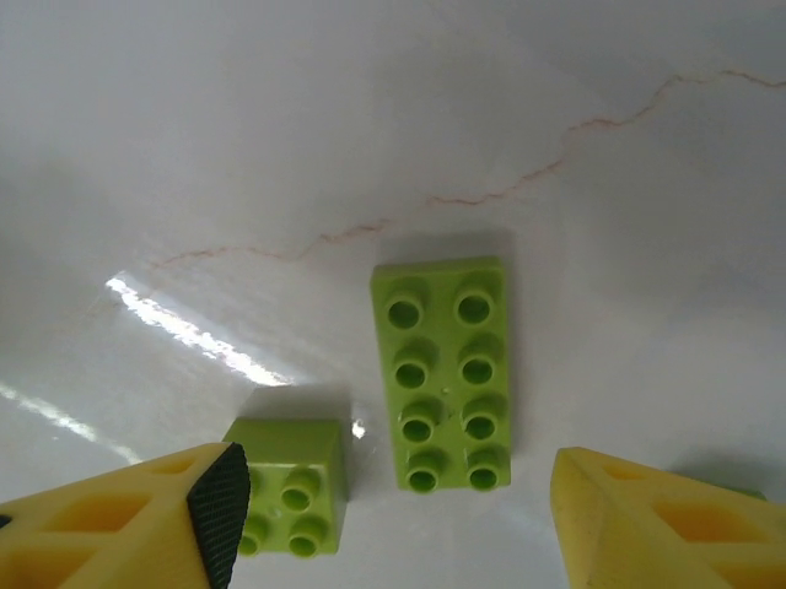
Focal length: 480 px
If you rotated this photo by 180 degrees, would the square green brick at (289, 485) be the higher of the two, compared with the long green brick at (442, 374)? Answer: yes
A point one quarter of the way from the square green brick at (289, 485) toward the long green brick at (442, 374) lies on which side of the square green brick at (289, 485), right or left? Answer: right
